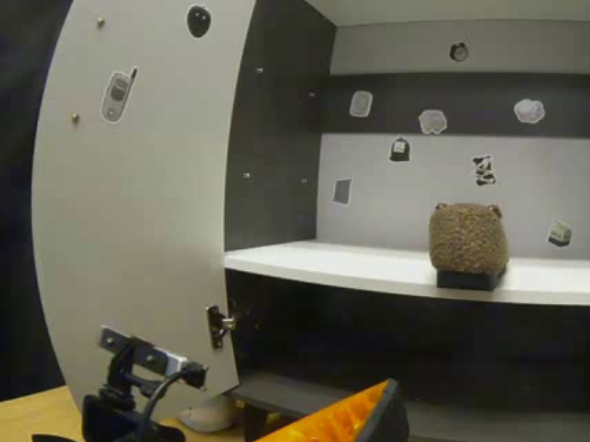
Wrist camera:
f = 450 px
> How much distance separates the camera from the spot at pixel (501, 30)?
646 millimeters
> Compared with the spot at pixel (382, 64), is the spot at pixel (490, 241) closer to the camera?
Yep
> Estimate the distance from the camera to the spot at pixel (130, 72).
409 millimeters
